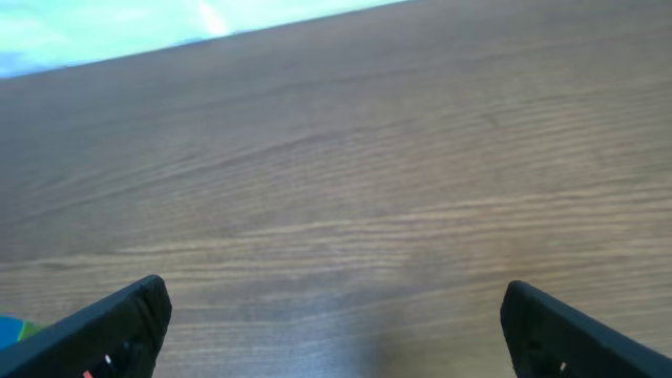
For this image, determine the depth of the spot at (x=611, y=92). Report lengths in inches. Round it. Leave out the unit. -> 15
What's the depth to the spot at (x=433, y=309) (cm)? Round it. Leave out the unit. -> 29
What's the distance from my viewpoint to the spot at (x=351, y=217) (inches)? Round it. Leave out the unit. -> 14
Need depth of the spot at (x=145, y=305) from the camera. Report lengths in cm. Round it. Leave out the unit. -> 9
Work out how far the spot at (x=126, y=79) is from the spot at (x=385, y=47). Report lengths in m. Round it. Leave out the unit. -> 0.40
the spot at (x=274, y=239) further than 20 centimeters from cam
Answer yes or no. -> Yes.
